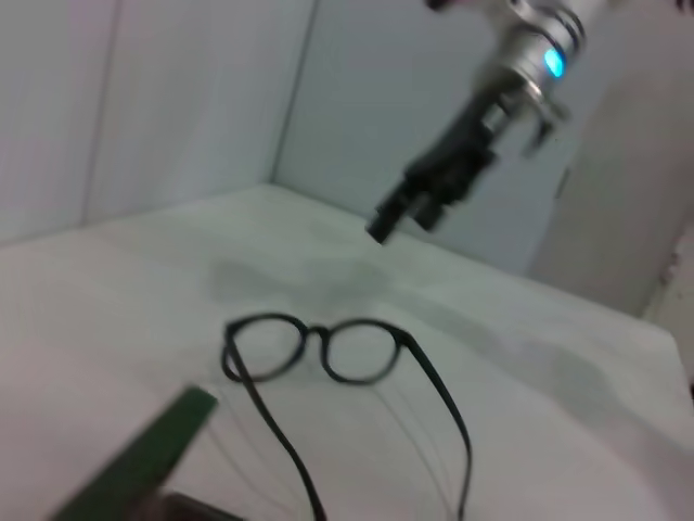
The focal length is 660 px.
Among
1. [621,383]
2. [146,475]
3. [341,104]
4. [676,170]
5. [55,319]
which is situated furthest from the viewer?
[676,170]

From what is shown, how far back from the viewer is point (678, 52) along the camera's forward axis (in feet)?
5.101

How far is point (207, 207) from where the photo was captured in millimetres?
788

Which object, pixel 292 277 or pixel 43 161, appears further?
pixel 292 277

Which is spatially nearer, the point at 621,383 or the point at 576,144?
the point at 621,383

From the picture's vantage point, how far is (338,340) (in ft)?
1.846

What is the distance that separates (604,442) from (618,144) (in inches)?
49.59

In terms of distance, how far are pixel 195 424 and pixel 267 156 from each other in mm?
692

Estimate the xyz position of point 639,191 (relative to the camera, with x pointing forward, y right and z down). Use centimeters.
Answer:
(167.7, 75.3, -18.2)

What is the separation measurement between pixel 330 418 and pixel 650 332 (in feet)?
1.713

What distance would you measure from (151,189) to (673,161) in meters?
1.425

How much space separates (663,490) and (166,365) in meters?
0.364

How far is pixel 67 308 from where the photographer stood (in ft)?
1.611

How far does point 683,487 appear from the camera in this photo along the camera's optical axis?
0.488m

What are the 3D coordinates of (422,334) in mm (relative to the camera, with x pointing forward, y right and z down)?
(619, 77, 67)

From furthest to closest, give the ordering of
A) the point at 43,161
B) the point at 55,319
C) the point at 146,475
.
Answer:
the point at 43,161
the point at 55,319
the point at 146,475

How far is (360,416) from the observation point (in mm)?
461

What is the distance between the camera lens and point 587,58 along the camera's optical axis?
31.33 inches

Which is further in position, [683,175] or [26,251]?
[683,175]

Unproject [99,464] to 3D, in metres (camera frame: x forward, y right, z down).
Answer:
(0.354, -0.128, 0.106)

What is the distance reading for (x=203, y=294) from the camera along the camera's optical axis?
1.881 ft

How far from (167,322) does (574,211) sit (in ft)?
4.491

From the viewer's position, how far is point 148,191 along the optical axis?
2.310ft
